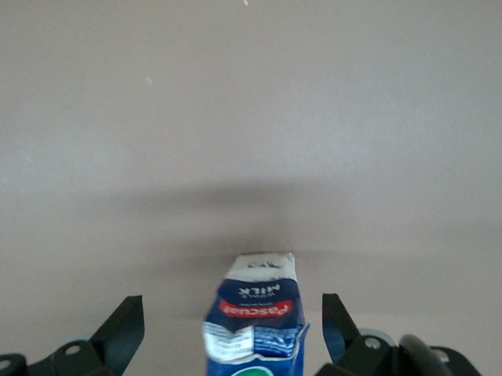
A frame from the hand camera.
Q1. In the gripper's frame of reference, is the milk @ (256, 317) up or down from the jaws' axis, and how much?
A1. Down: 4cm.

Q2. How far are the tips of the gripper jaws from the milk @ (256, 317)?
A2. 6cm.

